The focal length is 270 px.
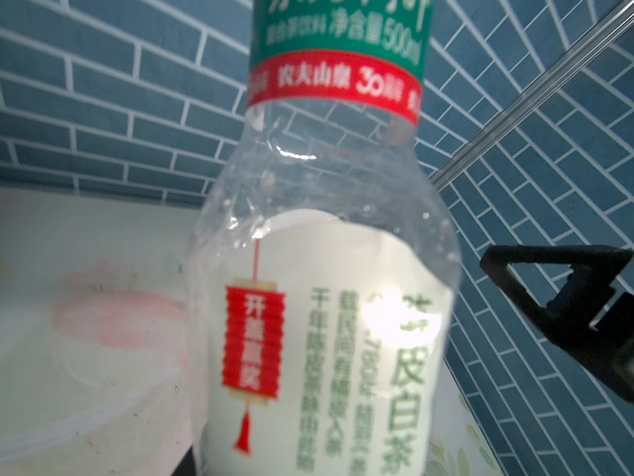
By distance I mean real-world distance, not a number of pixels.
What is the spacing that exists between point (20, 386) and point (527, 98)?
3.094 ft

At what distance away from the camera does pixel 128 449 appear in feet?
0.82

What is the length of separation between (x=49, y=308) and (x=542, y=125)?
0.91 meters

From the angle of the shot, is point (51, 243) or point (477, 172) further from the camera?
point (477, 172)

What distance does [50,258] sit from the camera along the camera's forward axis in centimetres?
30.4

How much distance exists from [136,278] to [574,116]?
84.8 cm

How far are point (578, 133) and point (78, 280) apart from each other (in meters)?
0.89

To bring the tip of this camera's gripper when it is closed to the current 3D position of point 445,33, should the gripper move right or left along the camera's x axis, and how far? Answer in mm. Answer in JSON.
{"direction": "right", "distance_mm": 200}

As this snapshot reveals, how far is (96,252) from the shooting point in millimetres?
340

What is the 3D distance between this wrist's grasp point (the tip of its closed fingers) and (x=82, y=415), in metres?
0.30

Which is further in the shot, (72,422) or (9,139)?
(9,139)

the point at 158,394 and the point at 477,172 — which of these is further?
the point at 477,172

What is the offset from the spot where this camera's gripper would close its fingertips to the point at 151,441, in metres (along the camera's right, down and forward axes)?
(-0.175, 0.153, 0.175)

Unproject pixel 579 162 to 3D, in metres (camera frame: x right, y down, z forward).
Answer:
(0.508, -0.136, 0.588)

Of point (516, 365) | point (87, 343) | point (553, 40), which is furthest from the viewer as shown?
point (516, 365)

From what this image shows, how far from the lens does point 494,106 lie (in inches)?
25.25

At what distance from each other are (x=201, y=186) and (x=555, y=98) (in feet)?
2.43

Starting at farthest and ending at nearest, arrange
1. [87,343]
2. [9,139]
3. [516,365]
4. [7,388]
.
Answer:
1. [516,365]
2. [9,139]
3. [87,343]
4. [7,388]

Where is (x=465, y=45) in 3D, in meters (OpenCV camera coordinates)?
(0.235, -0.287, 0.480)

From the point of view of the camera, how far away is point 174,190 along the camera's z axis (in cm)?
46.9

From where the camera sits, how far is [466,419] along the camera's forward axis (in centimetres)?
59.9

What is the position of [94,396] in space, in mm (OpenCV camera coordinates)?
(-244, 161, 257)

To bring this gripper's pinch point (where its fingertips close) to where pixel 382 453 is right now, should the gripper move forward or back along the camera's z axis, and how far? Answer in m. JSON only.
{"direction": "back", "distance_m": 0.037}

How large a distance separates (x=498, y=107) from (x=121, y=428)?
2.802 ft

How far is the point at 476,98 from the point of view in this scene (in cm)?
59.8

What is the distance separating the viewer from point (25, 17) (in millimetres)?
245

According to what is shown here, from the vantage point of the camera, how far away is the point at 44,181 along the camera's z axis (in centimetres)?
36.1
